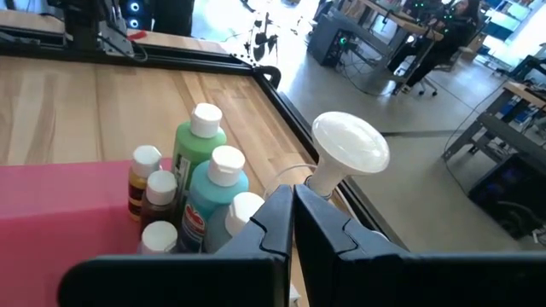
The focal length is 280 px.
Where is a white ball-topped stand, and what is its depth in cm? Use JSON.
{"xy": [345, 153], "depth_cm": 28.9}
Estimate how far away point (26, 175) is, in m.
0.266
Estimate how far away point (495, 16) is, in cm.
444.3
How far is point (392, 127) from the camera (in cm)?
289.6
